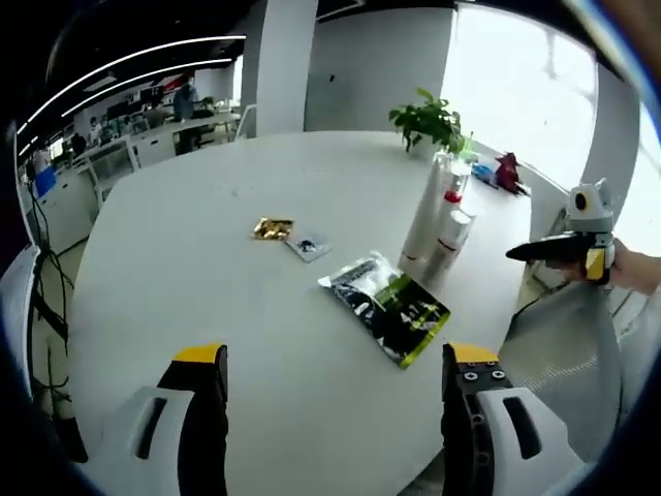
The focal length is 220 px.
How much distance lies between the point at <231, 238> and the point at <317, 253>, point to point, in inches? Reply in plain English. The actual distance between the point at <231, 238> and the point at <317, 253> is close to 6.1 inches.
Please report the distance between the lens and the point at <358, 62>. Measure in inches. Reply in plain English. The estimated depth of the point at <358, 62> from the camera is 87.8 inches.
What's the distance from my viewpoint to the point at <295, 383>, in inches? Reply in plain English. Relative to the camera, the point at <295, 383> sits at a depth of 7.4 inches.
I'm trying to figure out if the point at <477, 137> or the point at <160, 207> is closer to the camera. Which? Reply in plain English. Between the point at <477, 137> and the point at <160, 207>, the lens is nearest to the point at <160, 207>.
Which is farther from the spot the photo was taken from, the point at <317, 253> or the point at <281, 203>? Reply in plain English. When the point at <317, 253> and the point at <281, 203> are compared by camera distance, the farther is the point at <281, 203>.
